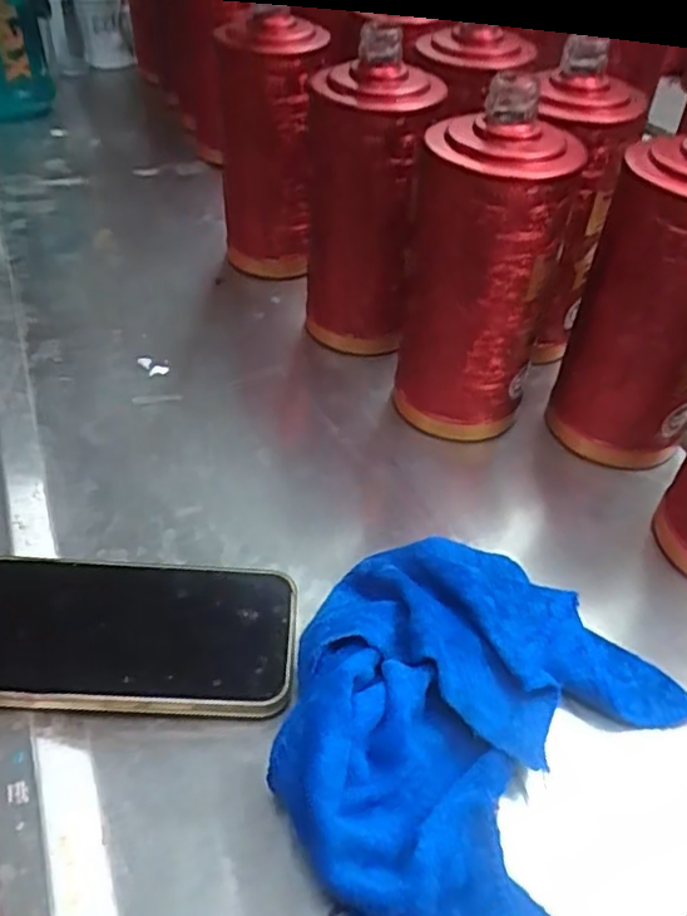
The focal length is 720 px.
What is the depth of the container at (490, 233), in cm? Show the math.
Endpoints: (528, 74), (429, 435)
True size: about 22.5 cm
Size in the image = sqrt((528 - 429)^2 + (435 - 74)^2) = 374 px
Depth = focal length * true size / size in the image = 720 * 22.5 / 374 = 43.3 cm
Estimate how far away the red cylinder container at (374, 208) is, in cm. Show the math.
Endpoints: (393, 22), (330, 348)
True size: about 23.2 cm
Size in the image = sqrt((393 - 330)^2 + (348 - 22)^2) = 332 px
Depth = focal length * true size / size in the image = 720 * 23.2 / 332 = 50.3 cm
